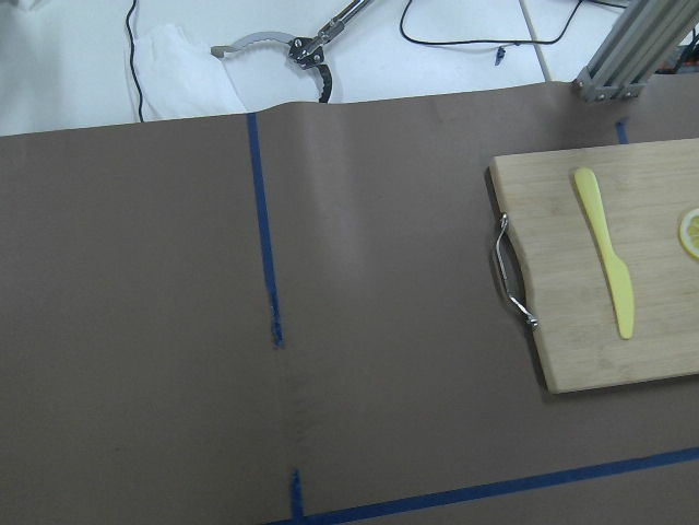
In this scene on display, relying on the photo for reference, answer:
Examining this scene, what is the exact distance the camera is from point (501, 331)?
481mm

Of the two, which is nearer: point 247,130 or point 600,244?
point 600,244

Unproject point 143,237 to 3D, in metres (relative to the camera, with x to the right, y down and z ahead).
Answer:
(-0.200, -0.027, 0.493)

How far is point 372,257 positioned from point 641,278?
259mm

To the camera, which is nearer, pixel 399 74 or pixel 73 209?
pixel 73 209

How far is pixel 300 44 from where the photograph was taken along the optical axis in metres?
0.69

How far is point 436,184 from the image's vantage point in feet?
1.73

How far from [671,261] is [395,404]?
30.4cm

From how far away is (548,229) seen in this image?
503 millimetres

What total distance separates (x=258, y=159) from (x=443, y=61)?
0.33 metres

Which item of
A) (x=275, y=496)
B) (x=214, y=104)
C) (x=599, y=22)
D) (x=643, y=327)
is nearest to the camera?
(x=275, y=496)

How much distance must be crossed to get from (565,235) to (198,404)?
38.0 cm

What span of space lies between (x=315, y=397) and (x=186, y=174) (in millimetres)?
258

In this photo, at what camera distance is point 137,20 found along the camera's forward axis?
0.69 m

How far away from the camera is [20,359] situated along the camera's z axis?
1.472 feet

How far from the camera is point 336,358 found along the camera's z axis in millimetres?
464

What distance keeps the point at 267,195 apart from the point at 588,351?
13.39 inches

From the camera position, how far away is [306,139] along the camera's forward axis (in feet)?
1.76

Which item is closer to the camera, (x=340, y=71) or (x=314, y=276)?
(x=314, y=276)

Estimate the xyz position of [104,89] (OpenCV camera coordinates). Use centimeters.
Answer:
(-31.7, -22.7, 65.4)

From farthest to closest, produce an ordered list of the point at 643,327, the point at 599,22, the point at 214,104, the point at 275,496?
1. the point at 599,22
2. the point at 214,104
3. the point at 643,327
4. the point at 275,496

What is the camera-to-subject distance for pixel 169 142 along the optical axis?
0.53m

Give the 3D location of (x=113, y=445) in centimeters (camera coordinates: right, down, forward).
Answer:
(-20.1, 15.2, 43.0)
